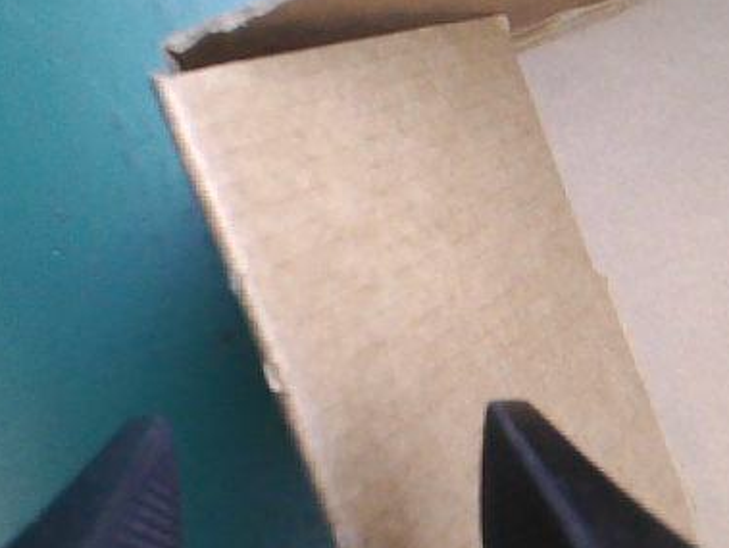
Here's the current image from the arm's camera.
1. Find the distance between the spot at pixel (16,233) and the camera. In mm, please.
It's 241 millimeters away.
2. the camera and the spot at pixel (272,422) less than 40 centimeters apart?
Yes
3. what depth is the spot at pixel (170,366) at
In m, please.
0.245 meters or so.
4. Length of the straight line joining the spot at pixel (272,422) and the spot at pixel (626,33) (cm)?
About 13.9 centimeters, straight-line.
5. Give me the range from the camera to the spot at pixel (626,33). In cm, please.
Somewhere near 25.4 centimeters.
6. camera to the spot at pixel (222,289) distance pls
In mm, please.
246 millimeters or so.
